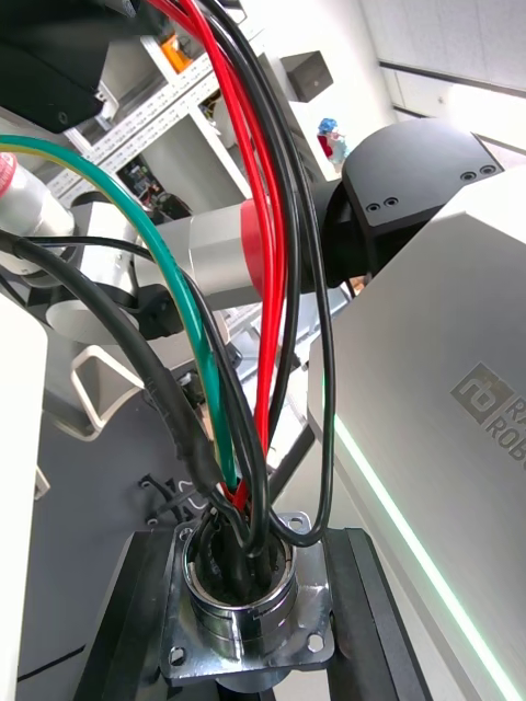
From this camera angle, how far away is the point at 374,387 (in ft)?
0.642

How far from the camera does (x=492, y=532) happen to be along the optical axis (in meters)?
0.137

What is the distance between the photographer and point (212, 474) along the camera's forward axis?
8.7cm

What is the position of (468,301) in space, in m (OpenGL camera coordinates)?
(0.083, 0.019, -0.170)

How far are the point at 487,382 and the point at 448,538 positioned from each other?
5.7 centimetres

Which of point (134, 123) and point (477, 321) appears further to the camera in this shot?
point (134, 123)

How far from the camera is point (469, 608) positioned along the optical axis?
0.444 ft

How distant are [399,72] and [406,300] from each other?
2.726m

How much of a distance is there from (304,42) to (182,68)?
616 millimetres

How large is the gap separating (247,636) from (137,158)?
2401mm

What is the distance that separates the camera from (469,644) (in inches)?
5.18

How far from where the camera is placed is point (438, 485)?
157 mm

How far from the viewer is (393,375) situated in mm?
188

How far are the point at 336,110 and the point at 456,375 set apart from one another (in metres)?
2.536

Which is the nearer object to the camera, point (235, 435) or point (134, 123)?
point (235, 435)

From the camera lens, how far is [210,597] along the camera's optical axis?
8.8 centimetres

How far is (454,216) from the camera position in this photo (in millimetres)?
190

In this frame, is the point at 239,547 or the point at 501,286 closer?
the point at 239,547

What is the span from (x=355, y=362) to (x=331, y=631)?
0.136 m

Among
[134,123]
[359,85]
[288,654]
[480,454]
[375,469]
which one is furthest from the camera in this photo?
[359,85]

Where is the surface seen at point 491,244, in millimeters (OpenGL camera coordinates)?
(93, 42, -171)

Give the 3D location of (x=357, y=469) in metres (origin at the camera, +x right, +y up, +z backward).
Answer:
(0.043, -0.052, -0.187)

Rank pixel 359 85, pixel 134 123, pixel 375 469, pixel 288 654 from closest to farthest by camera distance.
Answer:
pixel 288 654 < pixel 375 469 < pixel 134 123 < pixel 359 85
